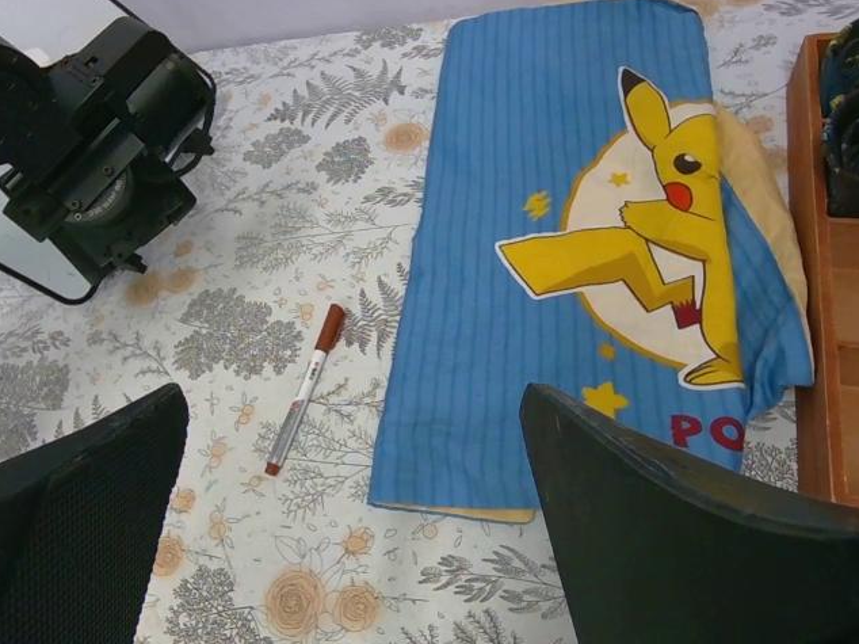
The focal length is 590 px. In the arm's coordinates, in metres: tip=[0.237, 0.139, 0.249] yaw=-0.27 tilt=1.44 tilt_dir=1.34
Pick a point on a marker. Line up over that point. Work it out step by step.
Marker: pixel (335, 317)
Where the gripper would land: (482, 564)
Offset right in the picture: about -0.094 m
Offset up in the picture: about 0.186 m
Picture right, in the arm's axes = (cos(yaw), sin(yaw)) = (cos(-0.27), sin(-0.27)) = (0.964, -0.267)
Picture up, in the arm's axes = (-sin(yaw), cos(yaw)) = (0.267, 0.964)
Move = offset right * picture right + offset up * picture up = -0.094 * (0.964, -0.267) + 0.186 * (0.267, 0.964) = (-0.041, 0.204) m
Target = tip + move = (0.237, 0.139) + (-0.041, 0.204) = (0.196, 0.343) m
Length of the move = sqrt((-0.041)^2 + 0.204^2) = 0.208 m
Already lined up (within 0.02 m)? 0.208 >= 0.02, so no
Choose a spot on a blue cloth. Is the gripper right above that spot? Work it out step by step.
Blue cloth: pixel (527, 121)
Where the gripper would land: (482, 564)
Offset right in the picture: about 0.079 m
Offset up in the picture: about 0.355 m
Picture right, in the arm's axes = (cos(yaw), sin(yaw)) = (cos(-0.27), sin(-0.27)) = (0.964, -0.267)
Picture up, in the arm's axes = (-sin(yaw), cos(yaw)) = (0.267, 0.964)
Move = offset right * picture right + offset up * picture up = 0.079 * (0.964, -0.267) + 0.355 * (0.267, 0.964) = (0.171, 0.321) m
Target = tip + move = (0.237, 0.139) + (0.171, 0.321) = (0.408, 0.460) m
Length of the move = sqrt(0.171^2 + 0.321^2) = 0.364 m
Lined up (within 0.02 m)? 0.364 >= 0.02, so no
